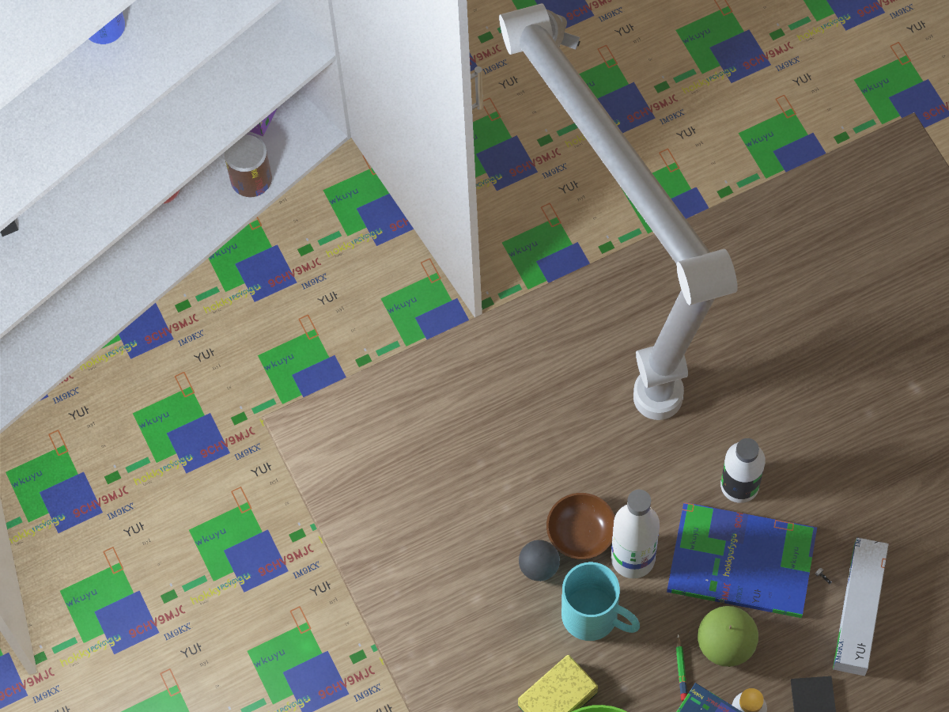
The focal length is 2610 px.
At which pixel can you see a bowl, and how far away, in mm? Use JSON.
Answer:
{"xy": [580, 525], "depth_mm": 3552}

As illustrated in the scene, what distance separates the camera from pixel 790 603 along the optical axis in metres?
3.49

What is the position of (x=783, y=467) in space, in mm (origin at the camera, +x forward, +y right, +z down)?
(3581, 424, 154)

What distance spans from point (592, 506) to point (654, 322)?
11.53 inches

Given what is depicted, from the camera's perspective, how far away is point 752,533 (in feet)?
11.58

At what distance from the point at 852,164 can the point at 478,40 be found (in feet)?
3.82

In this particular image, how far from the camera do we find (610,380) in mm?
3637

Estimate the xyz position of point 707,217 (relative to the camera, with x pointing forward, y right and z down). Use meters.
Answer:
(3.730, 0.333, -0.197)

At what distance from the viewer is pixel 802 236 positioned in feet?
12.19

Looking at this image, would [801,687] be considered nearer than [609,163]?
No

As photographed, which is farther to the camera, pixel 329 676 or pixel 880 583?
pixel 329 676

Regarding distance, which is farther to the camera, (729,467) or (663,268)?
(663,268)

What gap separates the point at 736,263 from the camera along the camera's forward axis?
370.1 centimetres

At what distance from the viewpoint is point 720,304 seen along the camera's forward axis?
12.065ft

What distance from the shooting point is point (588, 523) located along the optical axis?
3553 millimetres

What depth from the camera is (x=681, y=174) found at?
4.63 m

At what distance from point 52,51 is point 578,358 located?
2.857 feet

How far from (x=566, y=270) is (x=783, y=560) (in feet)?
3.81
